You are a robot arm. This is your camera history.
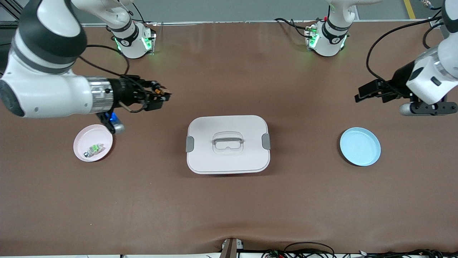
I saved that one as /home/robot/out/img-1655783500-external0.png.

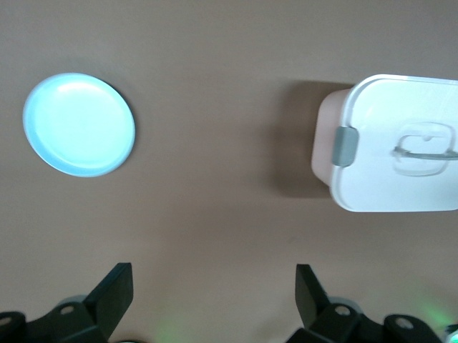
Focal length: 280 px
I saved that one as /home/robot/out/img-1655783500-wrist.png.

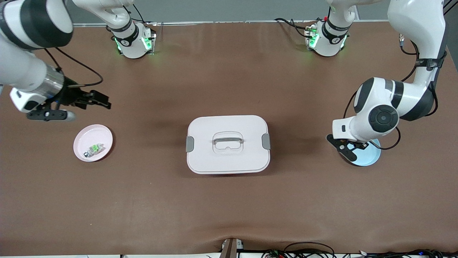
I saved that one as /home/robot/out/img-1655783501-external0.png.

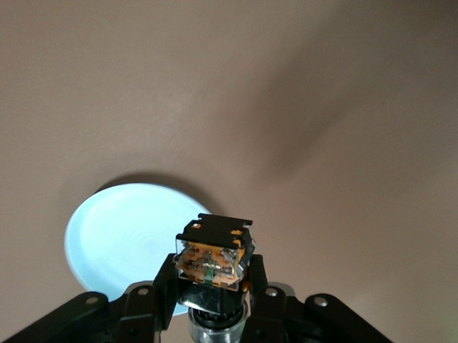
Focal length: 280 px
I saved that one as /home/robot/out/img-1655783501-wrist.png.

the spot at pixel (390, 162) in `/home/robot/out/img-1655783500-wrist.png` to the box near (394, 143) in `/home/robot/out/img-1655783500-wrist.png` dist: 3.4 cm.
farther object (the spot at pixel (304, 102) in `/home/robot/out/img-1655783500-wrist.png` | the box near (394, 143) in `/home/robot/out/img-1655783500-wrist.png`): The spot at pixel (304, 102) in `/home/robot/out/img-1655783500-wrist.png`.
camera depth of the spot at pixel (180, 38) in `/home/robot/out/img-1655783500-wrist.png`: 50.6 cm.
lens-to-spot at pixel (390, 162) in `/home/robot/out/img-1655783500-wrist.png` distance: 47.9 cm.
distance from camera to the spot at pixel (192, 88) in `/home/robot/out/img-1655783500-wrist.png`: 53.2 cm.
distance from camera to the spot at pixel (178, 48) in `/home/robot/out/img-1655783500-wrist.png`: 50.9 cm.
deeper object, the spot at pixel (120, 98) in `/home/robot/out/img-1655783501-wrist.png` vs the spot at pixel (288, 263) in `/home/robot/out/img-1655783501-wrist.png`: The spot at pixel (288, 263) in `/home/robot/out/img-1655783501-wrist.png`.
